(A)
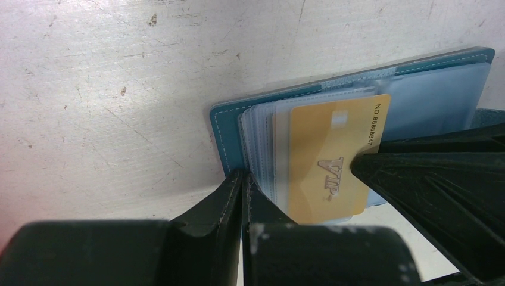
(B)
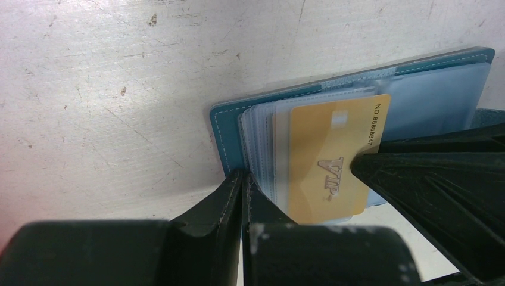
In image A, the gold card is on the right.
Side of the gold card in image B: right.
